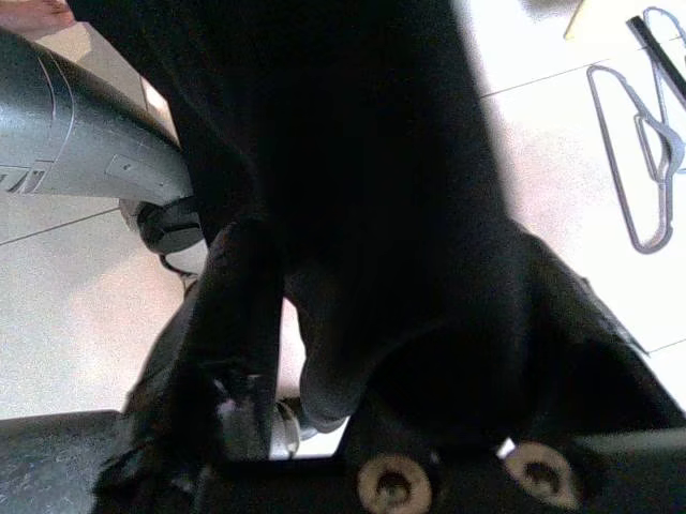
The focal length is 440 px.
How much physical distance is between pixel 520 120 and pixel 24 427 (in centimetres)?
88.5

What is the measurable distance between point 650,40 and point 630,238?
0.448 metres

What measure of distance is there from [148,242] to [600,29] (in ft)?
3.181

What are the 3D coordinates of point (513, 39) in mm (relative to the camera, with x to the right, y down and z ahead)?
(371, -461, 924)

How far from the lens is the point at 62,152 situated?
11.70 inches

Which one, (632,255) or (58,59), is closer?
(58,59)

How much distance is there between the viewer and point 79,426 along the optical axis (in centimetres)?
19.5

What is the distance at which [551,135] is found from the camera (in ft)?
2.696

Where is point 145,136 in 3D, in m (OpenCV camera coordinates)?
(-0.163, -0.095, 0.352)

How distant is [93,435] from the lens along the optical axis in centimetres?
19.4

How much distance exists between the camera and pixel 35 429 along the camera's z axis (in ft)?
0.601

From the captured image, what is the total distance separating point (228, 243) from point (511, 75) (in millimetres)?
960

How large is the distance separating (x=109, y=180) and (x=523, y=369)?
0.363 meters

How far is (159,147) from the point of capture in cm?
36.7

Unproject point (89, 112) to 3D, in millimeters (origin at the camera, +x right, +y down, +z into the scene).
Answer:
(-180, -98, 302)

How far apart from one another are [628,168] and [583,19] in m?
0.338

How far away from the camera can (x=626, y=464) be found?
0.051m

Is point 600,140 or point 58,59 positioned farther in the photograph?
point 600,140

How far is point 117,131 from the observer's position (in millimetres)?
324

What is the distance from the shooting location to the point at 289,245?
89mm

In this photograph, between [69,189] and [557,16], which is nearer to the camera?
[69,189]
